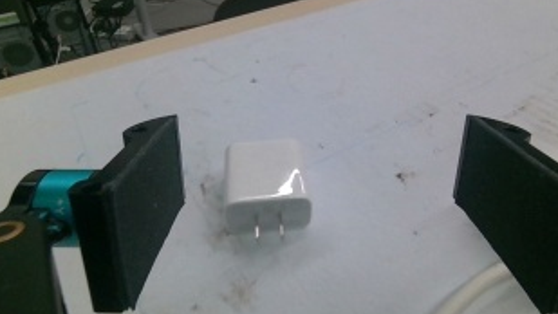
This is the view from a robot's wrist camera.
The charger is roughly 43 millimeters across.
